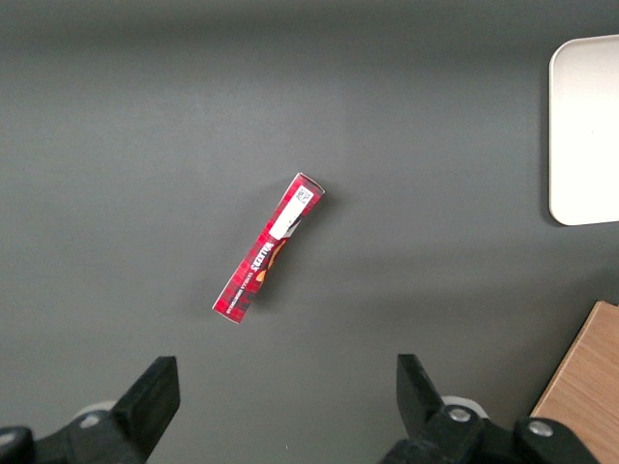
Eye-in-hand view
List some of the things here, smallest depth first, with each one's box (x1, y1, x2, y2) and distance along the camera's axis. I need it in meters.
- red plaid box: [213, 173, 325, 323]; 0.478 m
- white plastic tray: [549, 35, 619, 225]; 0.527 m
- wooden board: [532, 302, 619, 464]; 0.546 m

